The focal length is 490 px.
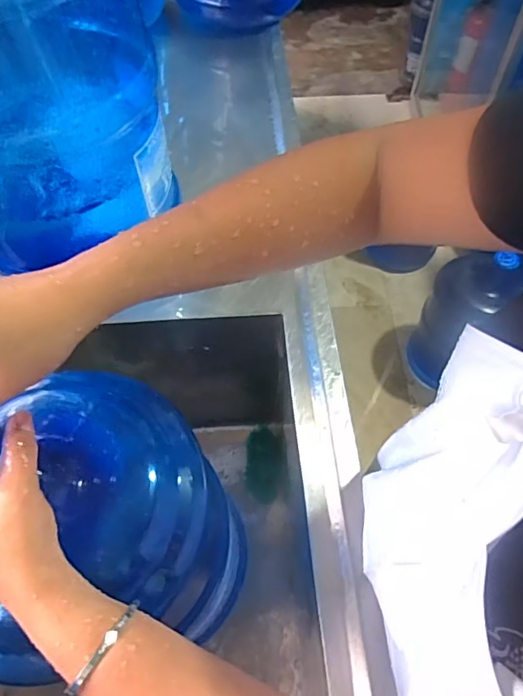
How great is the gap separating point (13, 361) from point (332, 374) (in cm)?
36.7

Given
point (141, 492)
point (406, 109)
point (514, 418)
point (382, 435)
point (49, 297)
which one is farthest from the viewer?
point (406, 109)

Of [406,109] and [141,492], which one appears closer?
[141,492]

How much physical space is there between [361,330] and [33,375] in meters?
1.48

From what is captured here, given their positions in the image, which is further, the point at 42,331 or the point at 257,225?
the point at 257,225

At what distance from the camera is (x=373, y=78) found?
2370 mm

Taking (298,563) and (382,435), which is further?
(382,435)

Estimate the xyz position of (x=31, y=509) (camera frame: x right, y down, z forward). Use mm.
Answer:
(-142, 100, 304)

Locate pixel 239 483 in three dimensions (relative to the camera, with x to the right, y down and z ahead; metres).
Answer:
(-0.037, 0.230, 0.842)

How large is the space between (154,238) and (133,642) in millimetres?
240

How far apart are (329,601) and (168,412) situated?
0.23 metres

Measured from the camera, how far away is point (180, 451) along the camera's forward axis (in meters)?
0.48

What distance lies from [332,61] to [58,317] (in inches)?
105.35

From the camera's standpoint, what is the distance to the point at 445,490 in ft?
0.93

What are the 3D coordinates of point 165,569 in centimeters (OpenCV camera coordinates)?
(-8.3, 19.2, 42.8)

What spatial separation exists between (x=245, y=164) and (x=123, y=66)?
0.26m

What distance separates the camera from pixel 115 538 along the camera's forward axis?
0.41m

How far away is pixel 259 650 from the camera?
0.73 metres

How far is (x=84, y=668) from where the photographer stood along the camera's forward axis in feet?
0.92

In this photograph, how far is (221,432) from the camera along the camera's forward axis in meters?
0.90

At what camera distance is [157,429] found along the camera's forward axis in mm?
470

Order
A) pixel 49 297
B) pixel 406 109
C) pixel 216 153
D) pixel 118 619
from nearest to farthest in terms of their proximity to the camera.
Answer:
1. pixel 49 297
2. pixel 118 619
3. pixel 216 153
4. pixel 406 109

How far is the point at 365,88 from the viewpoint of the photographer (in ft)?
7.82
